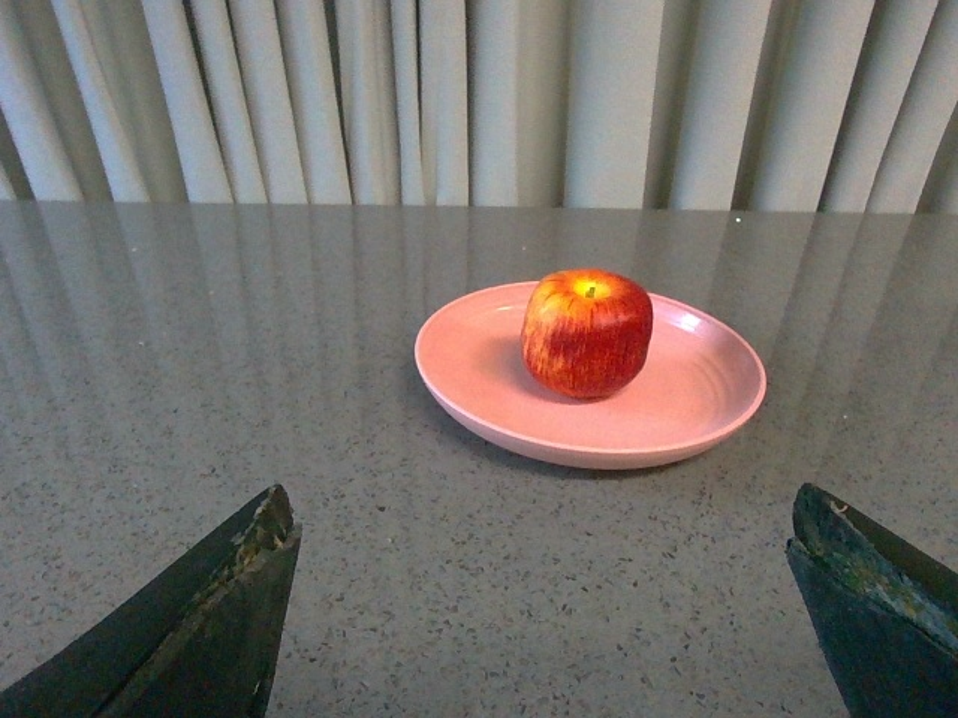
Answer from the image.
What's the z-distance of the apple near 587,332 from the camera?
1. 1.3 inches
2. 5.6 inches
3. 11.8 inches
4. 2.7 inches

3

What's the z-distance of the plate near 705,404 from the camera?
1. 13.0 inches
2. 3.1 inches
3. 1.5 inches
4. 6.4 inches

1

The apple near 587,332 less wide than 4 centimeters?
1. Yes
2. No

2

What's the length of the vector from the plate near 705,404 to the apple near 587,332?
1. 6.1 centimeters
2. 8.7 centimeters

2

